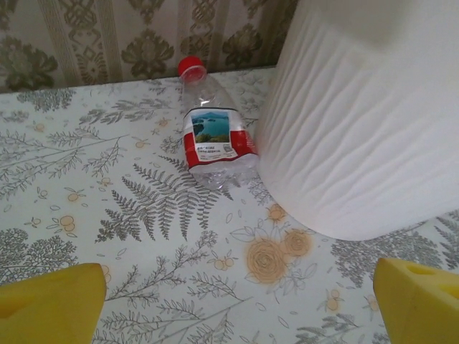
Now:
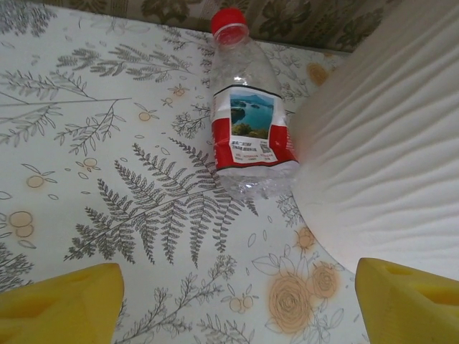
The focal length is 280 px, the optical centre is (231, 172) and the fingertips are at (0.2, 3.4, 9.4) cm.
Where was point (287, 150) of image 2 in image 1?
[247, 147]
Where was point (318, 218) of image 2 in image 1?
[281, 193]
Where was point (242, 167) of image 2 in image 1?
[207, 163]
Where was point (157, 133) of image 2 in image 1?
[150, 154]
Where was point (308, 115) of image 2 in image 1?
[259, 117]
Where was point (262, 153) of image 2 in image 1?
[225, 152]
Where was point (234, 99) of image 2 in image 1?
[194, 118]
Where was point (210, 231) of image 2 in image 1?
[195, 215]
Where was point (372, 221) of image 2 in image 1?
[306, 182]
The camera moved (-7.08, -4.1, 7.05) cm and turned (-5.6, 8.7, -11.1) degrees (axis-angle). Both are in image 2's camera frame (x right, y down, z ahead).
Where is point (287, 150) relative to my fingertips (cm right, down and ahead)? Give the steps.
Match in image 1: (247, 147)
Lens distortion: small
Corrected for the turn = (247, 147) rotated by (5.6, -8.7, 11.1) degrees = (212, 119)
Parallax in x = 212 - 287 = -75 px
Pixels from centre = 212 - 231 = -19 px
Depth = (focal length * move right - pixels from centre * move ahead) / parallax = (280 * (-7.08) - (-19) * 7.05) / (-75) = (-1982.4 - (-133.95)) / (-75) = -1848.45 / (-75) = 24.6 cm
Right of the camera = (x - centre x) * depth / focal length = (287 - 231) * 24.6 / 280 = 4.9 cm
Down from the camera = (y - centre y) * depth / focal length = (150 - 172) * 24.6 / 280 = -1.9 cm
Offset = (right, down, depth) - fingertips = (4.9, -1.9, 24.6) - (0.2, 3.4, 9.4) = (4.7, -5.3, 15.2) cm
Would the fingertips close on that exact spot? no
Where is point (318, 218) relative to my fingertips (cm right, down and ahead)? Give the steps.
Match in image 1: (281, 193)
Lens distortion: small
Corrected for the turn = (281, 193) rotated by (5.6, -8.7, 11.1) degrees = (236, 171)
Parallax in x = 236 - 318 = -82 px
Pixels from centre = 236 - 231 = 5 px
Depth = (focal length * move right - pixels from centre * move ahead) / parallax = (280 * (-7.08) - 5 * 7.05) / (-82) = (-1982.4 - 35.25) / (-82) = -2017.65 / (-82) = 24.6 cm
Right of the camera = (x - centre x) * depth / focal length = (318 - 231) * 24.6 / 280 = 7.6 cm
Down from the camera = (y - centre y) * depth / focal length = (218 - 172) * 24.6 / 280 = 4.0 cm
Offset = (right, down, depth) - fingertips = (7.6, 4.0, 24.6) - (0.2, 3.4, 9.4) = (7.4, 0.6, 15.2) cm
Would the fingertips close on that exact spot? no
